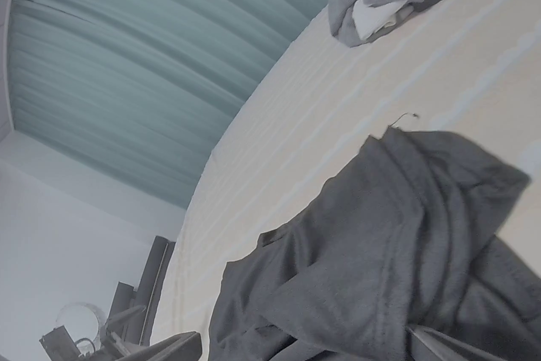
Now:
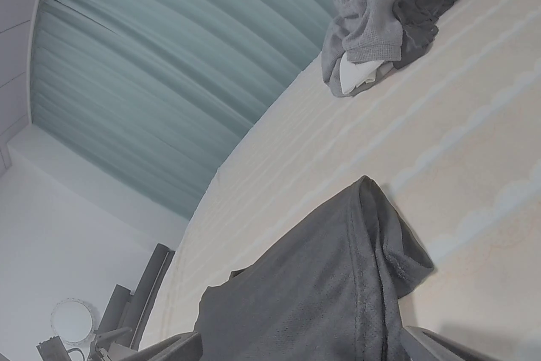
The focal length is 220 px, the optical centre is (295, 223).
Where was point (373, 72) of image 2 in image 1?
[393, 15]
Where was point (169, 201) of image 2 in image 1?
[164, 192]
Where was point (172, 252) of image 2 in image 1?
[171, 242]
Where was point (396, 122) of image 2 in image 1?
[437, 51]
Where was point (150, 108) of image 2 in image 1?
[138, 97]
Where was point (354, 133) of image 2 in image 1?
[385, 70]
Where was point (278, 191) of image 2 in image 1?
[298, 145]
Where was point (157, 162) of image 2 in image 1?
[149, 153]
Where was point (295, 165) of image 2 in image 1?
[315, 116]
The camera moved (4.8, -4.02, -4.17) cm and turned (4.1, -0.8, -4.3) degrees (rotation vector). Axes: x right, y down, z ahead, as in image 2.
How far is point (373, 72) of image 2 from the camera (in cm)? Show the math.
Same point in image 1: (393, 15)
Lens distortion: too large to triangulate
Estimated depth ≈ 28.5 cm
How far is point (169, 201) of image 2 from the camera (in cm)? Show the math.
Same point in image 1: (164, 192)
Lens distortion: too large to triangulate
Estimated depth ≈ 243.8 cm
